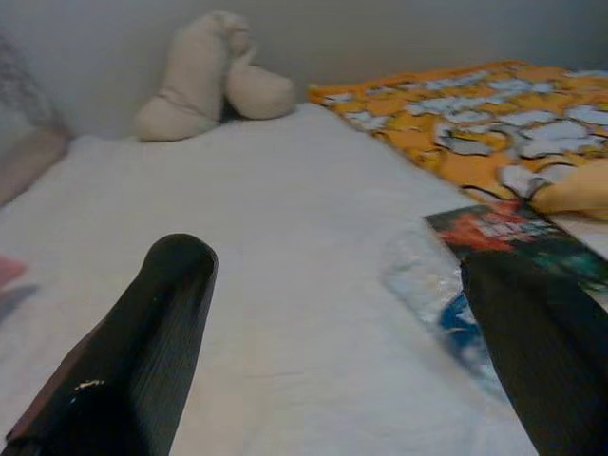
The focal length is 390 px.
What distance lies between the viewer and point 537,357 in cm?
7.2

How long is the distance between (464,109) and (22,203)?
993 millimetres

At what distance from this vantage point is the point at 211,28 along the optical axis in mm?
1035

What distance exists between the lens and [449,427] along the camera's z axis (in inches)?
11.33

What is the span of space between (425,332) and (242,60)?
38.07 inches

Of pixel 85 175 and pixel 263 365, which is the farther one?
pixel 85 175

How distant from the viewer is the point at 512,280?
84mm

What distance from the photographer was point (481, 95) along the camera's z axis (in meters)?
1.02

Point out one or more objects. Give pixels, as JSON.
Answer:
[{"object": "water bottle", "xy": [439, 295]}]

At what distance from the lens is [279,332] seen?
388 mm

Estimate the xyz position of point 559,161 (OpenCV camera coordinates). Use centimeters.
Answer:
(38.4, -10.3, 59.0)

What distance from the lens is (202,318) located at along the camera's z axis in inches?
3.71

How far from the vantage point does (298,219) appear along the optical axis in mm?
582

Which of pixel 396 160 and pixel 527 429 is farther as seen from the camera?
pixel 396 160

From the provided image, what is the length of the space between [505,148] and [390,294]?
424mm

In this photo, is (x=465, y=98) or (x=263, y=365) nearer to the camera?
(x=263, y=365)

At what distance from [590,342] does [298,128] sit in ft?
3.21

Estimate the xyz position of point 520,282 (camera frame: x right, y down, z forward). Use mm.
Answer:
(45, 11, 82)
